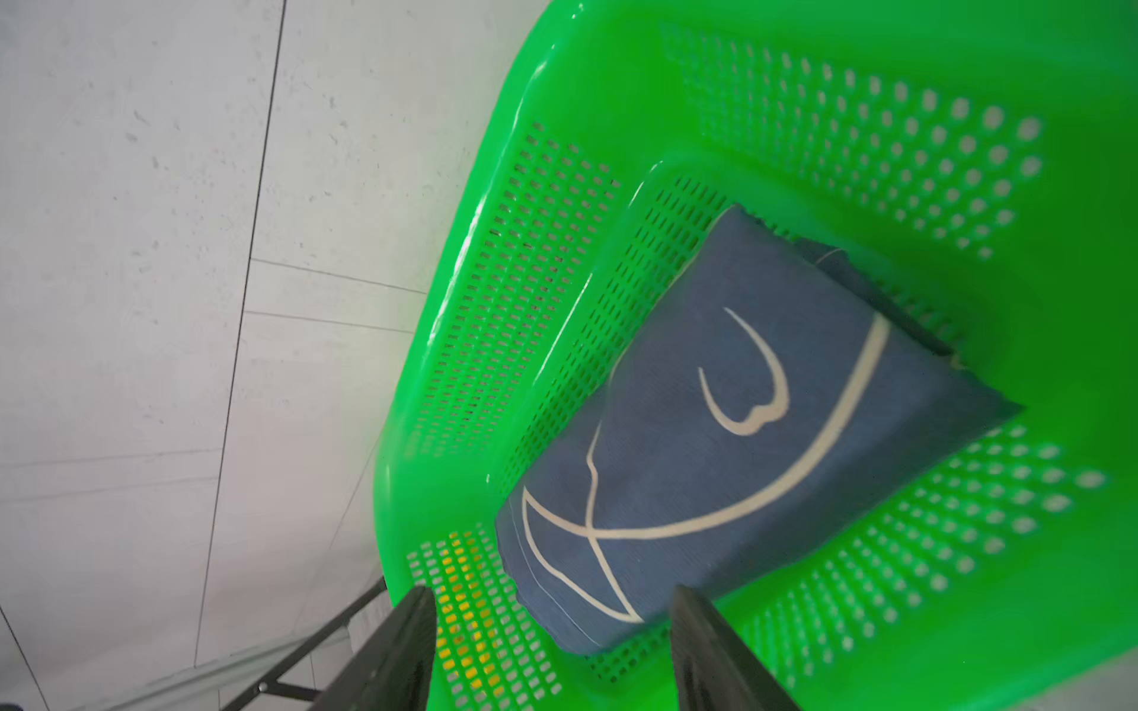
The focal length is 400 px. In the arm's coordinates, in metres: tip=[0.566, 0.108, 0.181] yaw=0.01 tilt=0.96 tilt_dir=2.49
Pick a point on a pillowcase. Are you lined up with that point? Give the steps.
Pillowcase: at (738, 444)
Where the gripper would land if lowered straight down: (750, 513)
Gap right in the image ≈ -0.002 m
Gap up in the image ≈ 0.026 m
Image right, in the arm's axes = (cos(yaw), sin(yaw)) = (cos(0.01), sin(0.01)) = (1.000, 0.010)
Image up, in the arm's axes = (-sin(yaw), cos(yaw)) = (-0.010, 1.000)
Move = gap right * image right + gap up * image up = -0.002 * (1.000, 0.010) + 0.026 * (-0.010, 1.000) = (-0.002, 0.026) m
New position = tip + move = (0.566, 0.108) + (-0.002, 0.026) = (0.564, 0.134) m
Length of the move = sqrt((-0.002)^2 + 0.026^2) = 0.026 m
Lined up (within 0.02 m)? 0.026 >= 0.02, so no
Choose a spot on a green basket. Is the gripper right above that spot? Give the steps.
Green basket: at (801, 93)
Where the gripper would land if lowered straight down: (750, 513)
Gap right in the image ≈ 0.028 m
Gap up in the image ≈ 0.147 m
Image right, in the arm's axes = (cos(yaw), sin(yaw)) = (cos(0.01), sin(0.01)) = (1.000, 0.010)
Image up, in the arm's axes = (-sin(yaw), cos(yaw)) = (-0.010, 1.000)
Move = gap right * image right + gap up * image up = 0.028 * (1.000, 0.010) + 0.147 * (-0.010, 1.000) = (0.027, 0.147) m
New position = tip + move = (0.566, 0.108) + (0.027, 0.147) = (0.593, 0.255) m
Length of the move = sqrt(0.027^2 + 0.147^2) = 0.149 m
Lined up (within 0.02 m)? 0.149 >= 0.02, so no
